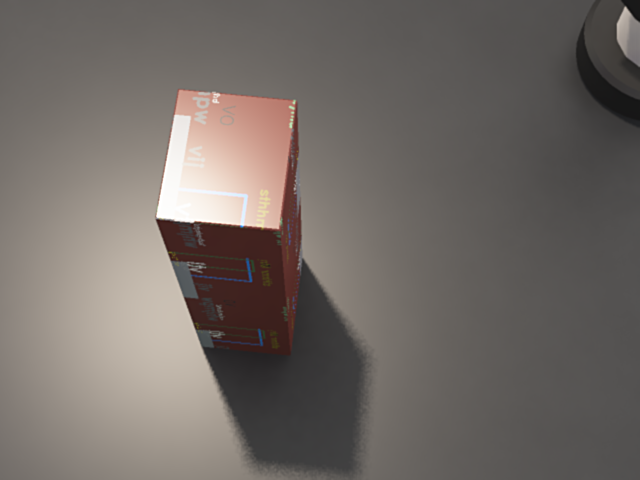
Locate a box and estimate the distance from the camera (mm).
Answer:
[234,217], 520 mm

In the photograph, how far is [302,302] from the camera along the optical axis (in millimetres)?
740

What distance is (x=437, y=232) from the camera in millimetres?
759

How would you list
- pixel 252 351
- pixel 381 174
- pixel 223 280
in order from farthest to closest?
pixel 381 174 → pixel 252 351 → pixel 223 280

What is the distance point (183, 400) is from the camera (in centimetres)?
71.5

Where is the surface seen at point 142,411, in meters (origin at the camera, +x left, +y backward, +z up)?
(0.116, -0.713, -0.112)

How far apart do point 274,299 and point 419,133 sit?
226 mm

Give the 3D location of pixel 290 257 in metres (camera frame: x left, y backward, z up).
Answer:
(0.017, -0.618, -0.010)

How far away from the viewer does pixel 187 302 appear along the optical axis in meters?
0.640

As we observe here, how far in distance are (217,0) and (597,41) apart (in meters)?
0.284

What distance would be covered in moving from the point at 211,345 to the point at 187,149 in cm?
22.2

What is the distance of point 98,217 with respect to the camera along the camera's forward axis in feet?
2.503

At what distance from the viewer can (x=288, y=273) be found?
61.4 centimetres

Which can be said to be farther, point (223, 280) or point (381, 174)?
point (381, 174)

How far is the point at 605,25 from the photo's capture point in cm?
78.1

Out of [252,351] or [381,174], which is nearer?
[252,351]

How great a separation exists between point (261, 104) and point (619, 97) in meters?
0.335

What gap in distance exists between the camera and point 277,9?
82.6 cm
